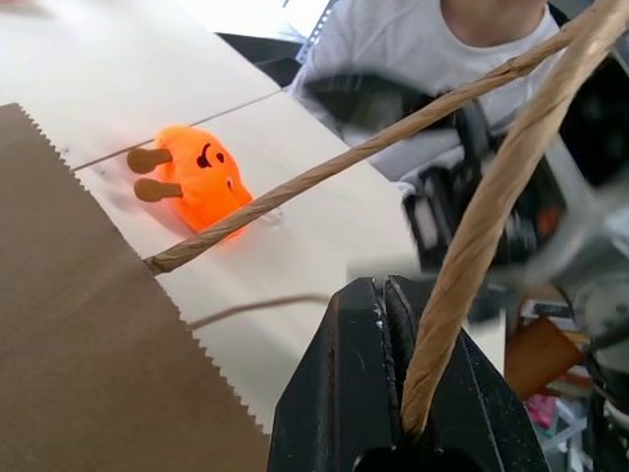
Is an orange plush toy in the frame? (yes/no)
=> Yes
